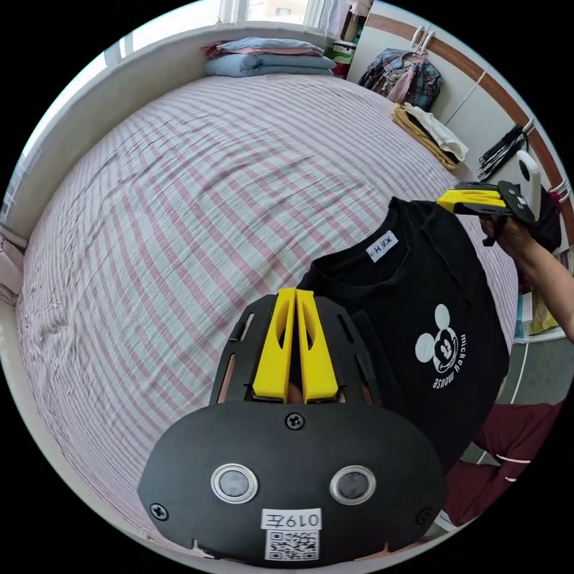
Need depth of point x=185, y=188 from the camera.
That's 23.7 cm.
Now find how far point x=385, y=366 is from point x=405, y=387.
About 6.7 cm apart.
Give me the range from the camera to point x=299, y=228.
It's roughly 24.6 cm from the lens.
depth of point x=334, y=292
Close to 23.0 cm.
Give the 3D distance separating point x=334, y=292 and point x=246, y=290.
Best guess: 12.2 cm.
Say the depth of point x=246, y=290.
22.8 cm.
